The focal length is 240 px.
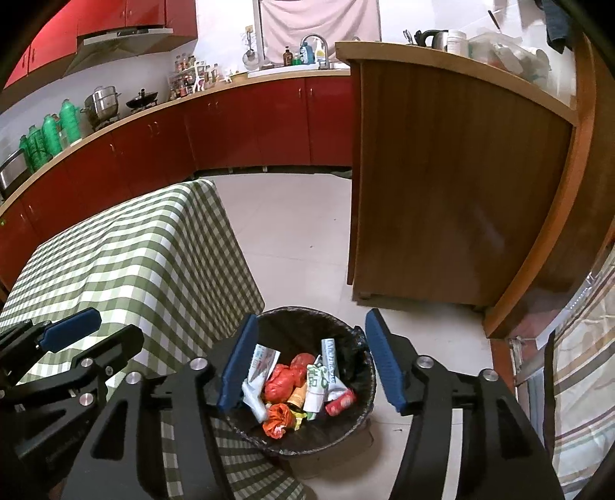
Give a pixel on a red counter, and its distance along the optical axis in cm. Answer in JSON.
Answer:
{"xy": [231, 123], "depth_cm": 148.9}

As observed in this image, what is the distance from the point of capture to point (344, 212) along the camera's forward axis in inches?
49.89

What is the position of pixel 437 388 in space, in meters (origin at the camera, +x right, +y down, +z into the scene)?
(0.041, 0.042, 0.061)

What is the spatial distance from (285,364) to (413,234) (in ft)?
1.46

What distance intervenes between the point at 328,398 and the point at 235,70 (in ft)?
7.85

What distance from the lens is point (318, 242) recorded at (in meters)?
1.10

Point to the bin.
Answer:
(361,335)

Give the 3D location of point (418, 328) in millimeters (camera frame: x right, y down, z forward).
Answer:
(367, 237, 727)

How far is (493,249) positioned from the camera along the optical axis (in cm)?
52.4

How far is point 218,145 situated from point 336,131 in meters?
0.94

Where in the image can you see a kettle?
(436,39)

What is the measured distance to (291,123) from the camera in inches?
56.17

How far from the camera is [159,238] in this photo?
0.24 m

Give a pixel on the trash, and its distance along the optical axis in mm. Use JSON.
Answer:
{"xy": [301, 391], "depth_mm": 325}

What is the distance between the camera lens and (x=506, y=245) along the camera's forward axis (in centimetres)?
49.7

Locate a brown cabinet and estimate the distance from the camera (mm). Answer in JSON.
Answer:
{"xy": [454, 185], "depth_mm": 451}

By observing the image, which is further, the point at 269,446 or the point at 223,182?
the point at 223,182

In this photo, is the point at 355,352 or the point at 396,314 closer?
the point at 355,352

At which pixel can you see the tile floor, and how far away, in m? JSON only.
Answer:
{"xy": [300, 239], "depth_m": 1.129}

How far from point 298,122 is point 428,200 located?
1261 millimetres

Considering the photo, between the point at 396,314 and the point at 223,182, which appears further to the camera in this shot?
the point at 223,182

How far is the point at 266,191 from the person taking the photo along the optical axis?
1.53 metres

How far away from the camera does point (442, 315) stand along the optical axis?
751mm
